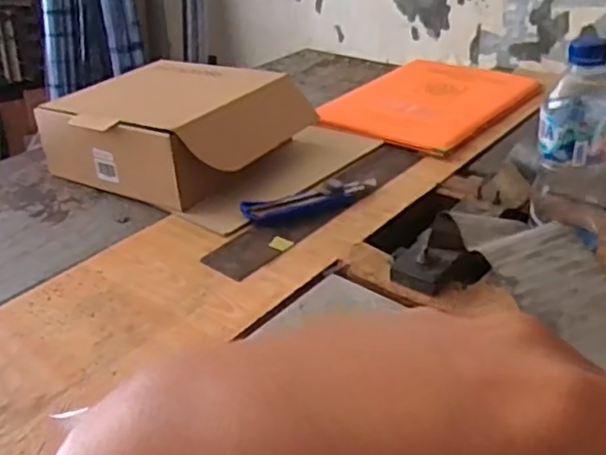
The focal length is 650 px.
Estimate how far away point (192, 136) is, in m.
0.867
